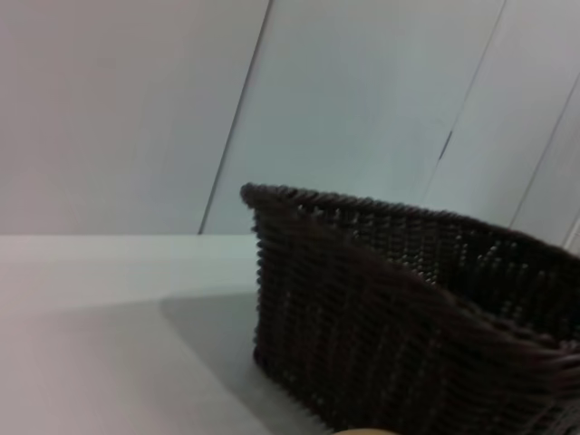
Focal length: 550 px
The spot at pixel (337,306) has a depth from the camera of 0.317 m.
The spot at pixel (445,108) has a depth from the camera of 0.712 m.
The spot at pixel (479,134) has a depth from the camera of 0.785 m.
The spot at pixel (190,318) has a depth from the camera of 0.423 m.
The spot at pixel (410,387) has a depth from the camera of 0.290 m.
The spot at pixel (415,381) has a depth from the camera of 0.286 m.
